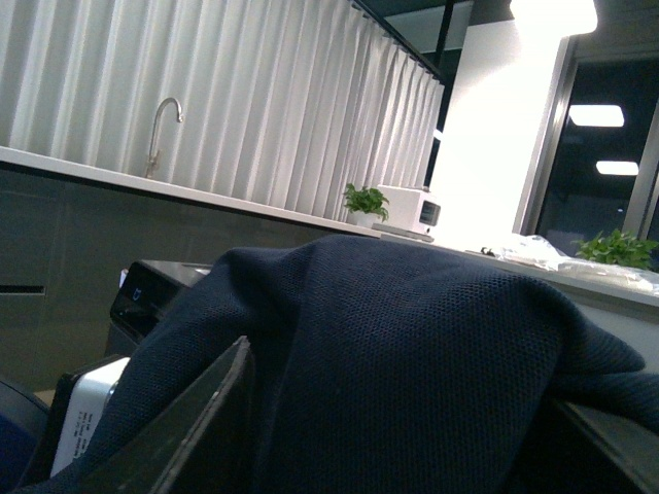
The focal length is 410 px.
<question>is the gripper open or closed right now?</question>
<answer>it's hard to say for sure, since most of the gripper is covered up in this view.</answer>
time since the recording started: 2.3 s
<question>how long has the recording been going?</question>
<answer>it's been going for 2.3 seconds.</answer>
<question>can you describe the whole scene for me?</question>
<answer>a big piece of dark blue fabric fills the front of the view, with some black and white equipment beside it on the left. behind it there's a long counter with a curved tap, a leafy plant and a white boxy appliance in front of pale vertical folds or ridges. on the right there are some clear plastic bags, another plant and dark glass reflecting bright ceiling lights.</answer>
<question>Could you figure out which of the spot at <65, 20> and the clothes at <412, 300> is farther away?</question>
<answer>The spot at <65, 20> sits farther back.</answer>
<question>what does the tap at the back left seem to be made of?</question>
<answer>it looks like shiny metal.</answer>
